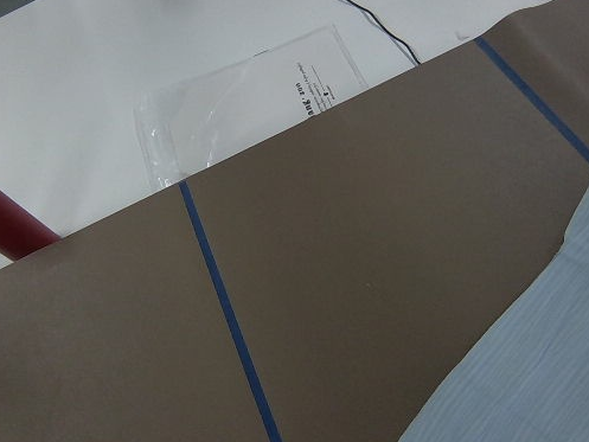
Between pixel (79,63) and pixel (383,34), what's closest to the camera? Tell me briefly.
Pixel (383,34) is closest.
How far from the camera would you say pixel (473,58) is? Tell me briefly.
Roughly 0.656 meters.
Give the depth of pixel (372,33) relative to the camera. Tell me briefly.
Maybe 0.859 meters.
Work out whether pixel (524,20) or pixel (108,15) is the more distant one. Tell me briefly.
The more distant is pixel (108,15).
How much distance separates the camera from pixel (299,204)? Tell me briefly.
Its depth is about 0.613 meters.
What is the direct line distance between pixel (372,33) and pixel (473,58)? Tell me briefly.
The distance is about 0.244 meters.
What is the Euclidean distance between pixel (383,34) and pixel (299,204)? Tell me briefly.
The distance is about 0.385 meters.
